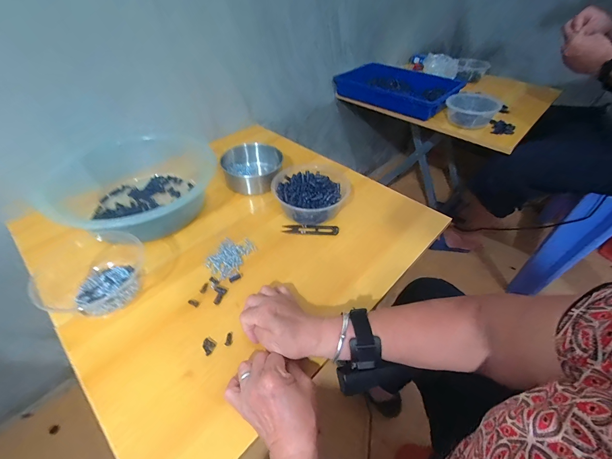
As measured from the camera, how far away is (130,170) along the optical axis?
59.7 cm

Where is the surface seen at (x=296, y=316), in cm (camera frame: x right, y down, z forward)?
(-1.2, 10.6, 35.8)

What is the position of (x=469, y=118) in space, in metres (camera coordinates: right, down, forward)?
(0.408, -0.276, 0.736)

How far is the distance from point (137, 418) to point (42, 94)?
0.526 meters

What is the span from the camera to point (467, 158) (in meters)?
0.978

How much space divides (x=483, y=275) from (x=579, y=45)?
685mm

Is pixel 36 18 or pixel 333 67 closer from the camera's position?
pixel 36 18

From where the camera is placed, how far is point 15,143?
48.7 cm

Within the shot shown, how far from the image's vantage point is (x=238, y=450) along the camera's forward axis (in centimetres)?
30.3

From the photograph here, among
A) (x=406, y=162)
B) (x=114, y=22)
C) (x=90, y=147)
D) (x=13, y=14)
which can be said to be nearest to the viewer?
(x=13, y=14)

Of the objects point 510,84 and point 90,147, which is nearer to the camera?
point 90,147

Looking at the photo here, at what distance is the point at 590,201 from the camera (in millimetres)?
697

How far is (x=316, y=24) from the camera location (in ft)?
2.531

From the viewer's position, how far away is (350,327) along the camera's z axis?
34.0 centimetres

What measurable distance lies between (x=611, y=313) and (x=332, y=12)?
849mm

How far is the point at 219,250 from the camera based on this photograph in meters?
0.487

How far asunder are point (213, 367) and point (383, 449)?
54.1 centimetres

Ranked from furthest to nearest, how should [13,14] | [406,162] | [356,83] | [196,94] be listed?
1. [406,162]
2. [356,83]
3. [196,94]
4. [13,14]

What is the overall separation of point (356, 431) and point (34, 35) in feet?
3.106

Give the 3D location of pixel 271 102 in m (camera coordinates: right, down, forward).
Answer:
(-0.098, -0.362, 0.837)

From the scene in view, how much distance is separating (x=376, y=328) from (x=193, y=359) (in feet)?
0.748

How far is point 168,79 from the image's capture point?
588mm

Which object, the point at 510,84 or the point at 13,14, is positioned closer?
the point at 13,14
